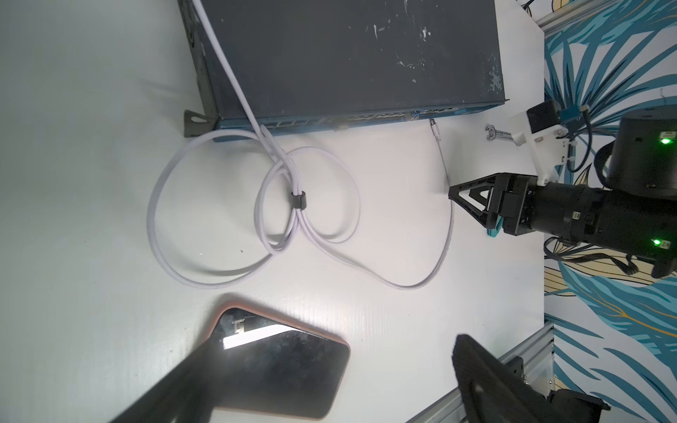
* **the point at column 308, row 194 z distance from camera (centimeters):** 24.5
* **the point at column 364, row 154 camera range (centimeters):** 28.4
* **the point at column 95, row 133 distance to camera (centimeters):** 15.9
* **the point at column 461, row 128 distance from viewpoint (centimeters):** 39.8
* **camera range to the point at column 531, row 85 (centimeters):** 56.4
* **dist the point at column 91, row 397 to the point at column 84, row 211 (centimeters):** 11.6
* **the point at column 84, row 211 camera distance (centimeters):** 15.6
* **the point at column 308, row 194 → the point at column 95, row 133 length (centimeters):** 16.2
